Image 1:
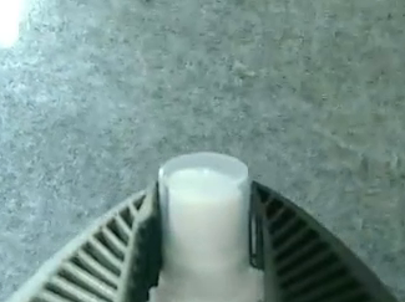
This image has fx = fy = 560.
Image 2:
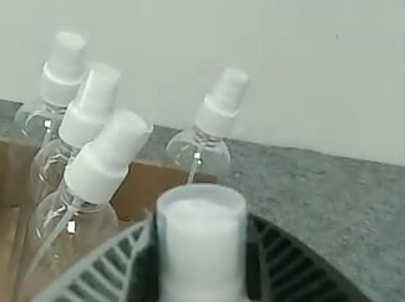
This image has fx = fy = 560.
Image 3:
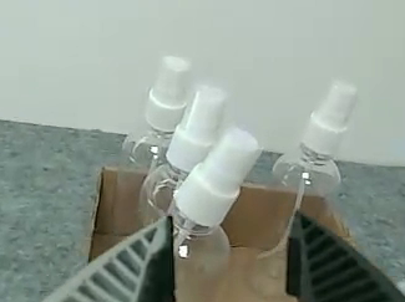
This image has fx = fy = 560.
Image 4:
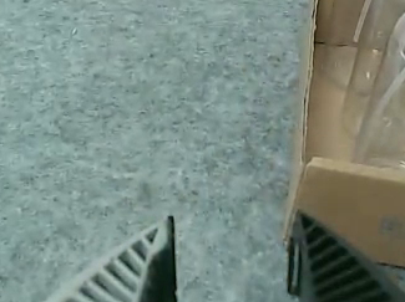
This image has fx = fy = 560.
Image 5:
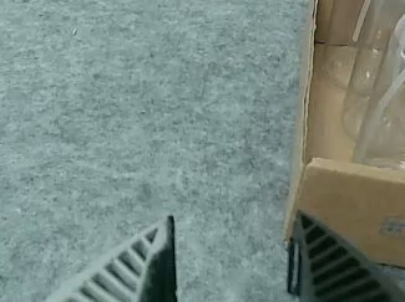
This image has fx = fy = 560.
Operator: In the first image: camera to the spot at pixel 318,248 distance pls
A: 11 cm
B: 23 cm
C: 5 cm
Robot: A
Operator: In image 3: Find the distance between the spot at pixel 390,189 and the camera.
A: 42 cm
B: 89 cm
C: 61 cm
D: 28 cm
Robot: C
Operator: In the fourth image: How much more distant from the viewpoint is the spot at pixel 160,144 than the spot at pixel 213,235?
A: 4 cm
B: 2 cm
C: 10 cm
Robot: A
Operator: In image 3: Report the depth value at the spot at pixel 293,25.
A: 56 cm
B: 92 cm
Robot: A
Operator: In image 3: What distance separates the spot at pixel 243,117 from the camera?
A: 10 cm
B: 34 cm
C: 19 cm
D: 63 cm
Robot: D
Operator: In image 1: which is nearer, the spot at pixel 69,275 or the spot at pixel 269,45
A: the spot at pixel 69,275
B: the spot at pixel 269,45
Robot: A
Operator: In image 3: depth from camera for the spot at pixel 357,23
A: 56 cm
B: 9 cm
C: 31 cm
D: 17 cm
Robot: A
